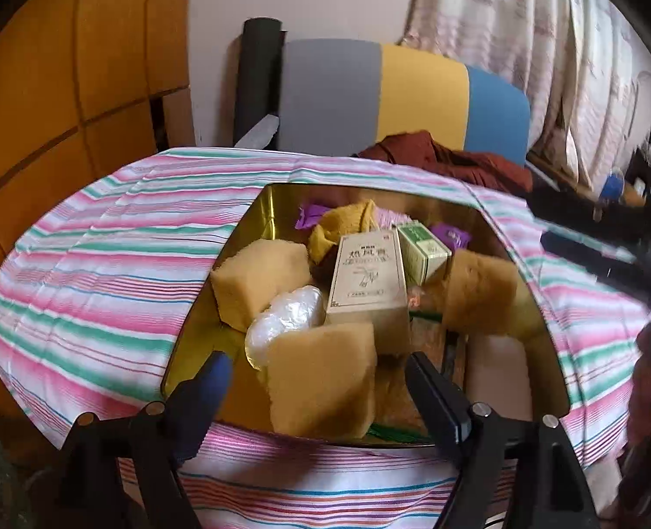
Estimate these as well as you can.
The distance between the lens and the gold tray located at (254,219) is eleven inches.
From the lens, the yellow sponge located at (324,380) is about five inches away.
The distance between the camera and the striped counter located at (106,253) comes out to eleven inches.
